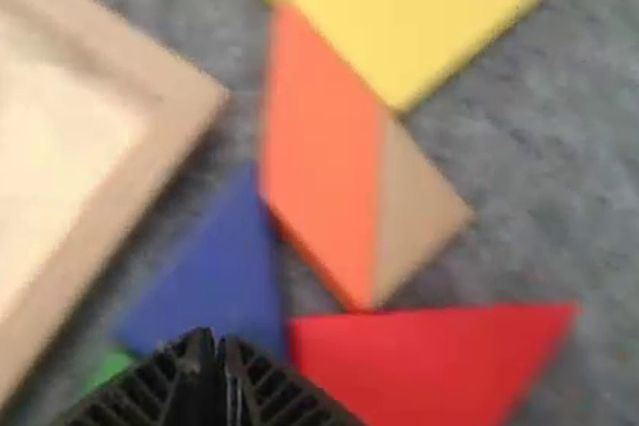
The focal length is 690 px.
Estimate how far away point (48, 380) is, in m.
0.145
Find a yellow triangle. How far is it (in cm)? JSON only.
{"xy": [407, 5], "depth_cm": 17.1}
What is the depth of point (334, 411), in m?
0.103
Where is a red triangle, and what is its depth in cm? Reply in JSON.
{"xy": [430, 379], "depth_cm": 15.2}
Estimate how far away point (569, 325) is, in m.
0.167
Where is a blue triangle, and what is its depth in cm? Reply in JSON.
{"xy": [217, 286], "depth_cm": 14.8}
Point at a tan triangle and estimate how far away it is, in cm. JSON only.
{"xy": [421, 209], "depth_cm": 16.2}
